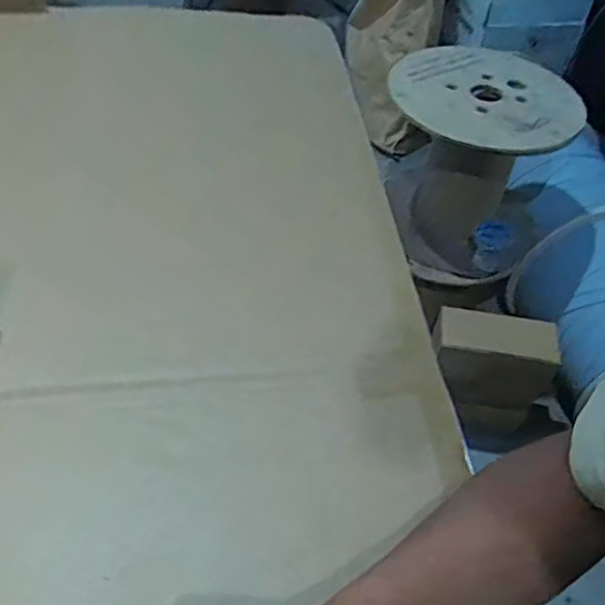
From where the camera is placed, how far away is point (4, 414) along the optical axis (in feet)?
1.577

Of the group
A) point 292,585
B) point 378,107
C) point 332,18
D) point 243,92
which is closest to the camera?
point 292,585

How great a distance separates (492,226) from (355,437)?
80.1 centimetres

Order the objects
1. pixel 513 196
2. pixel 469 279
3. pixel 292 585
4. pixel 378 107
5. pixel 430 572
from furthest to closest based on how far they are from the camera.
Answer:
pixel 378 107
pixel 513 196
pixel 469 279
pixel 292 585
pixel 430 572

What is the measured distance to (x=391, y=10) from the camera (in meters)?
1.827

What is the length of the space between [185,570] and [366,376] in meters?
0.198

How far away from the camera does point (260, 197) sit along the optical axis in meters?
0.722

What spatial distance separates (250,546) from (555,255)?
3.692 feet

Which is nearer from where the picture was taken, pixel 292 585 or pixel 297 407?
pixel 292 585

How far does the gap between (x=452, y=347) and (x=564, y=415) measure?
36.7 centimetres

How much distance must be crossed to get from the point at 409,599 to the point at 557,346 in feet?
3.072

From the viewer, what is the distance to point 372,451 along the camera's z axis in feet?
1.589

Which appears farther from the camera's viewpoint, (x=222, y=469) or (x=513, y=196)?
(x=513, y=196)

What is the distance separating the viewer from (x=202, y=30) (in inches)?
36.36

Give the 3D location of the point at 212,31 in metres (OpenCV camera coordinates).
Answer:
(-0.126, -0.379, 0.918)

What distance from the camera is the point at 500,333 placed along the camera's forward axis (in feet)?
3.799

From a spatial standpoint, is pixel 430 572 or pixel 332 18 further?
pixel 332 18

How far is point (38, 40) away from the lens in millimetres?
876

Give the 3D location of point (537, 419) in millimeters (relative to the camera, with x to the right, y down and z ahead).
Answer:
(485, 242, 1337)

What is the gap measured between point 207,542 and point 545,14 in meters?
1.831

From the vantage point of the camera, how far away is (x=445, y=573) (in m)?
0.352

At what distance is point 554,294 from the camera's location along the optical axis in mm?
1451

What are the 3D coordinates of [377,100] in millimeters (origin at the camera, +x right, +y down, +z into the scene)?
(202, -546, 1762)
